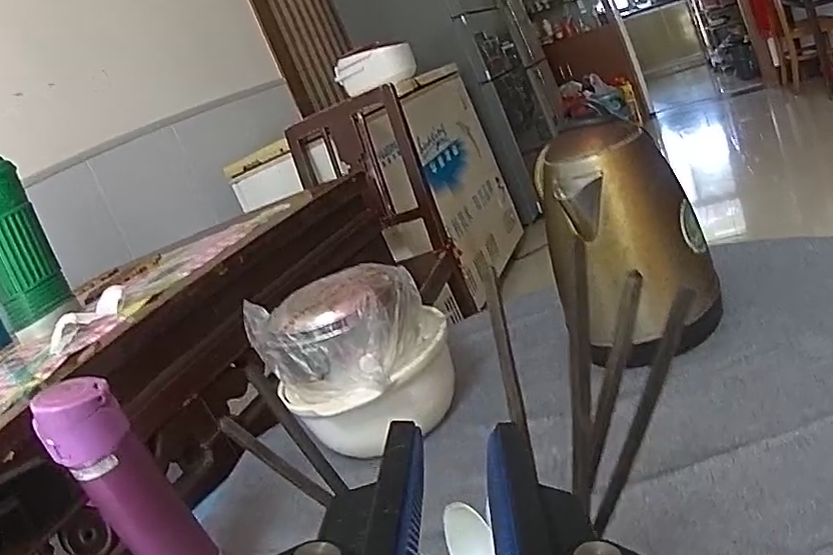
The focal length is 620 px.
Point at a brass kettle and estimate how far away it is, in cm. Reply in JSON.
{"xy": [607, 187], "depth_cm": 49.8}
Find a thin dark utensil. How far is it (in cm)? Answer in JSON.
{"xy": [624, 476], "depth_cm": 22.2}
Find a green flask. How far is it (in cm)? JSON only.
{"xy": [12, 245], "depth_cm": 78.6}
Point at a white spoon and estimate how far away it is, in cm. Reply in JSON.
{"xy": [468, 534], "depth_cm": 26.4}
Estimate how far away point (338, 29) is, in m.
2.987
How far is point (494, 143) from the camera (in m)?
2.864
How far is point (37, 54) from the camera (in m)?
1.473
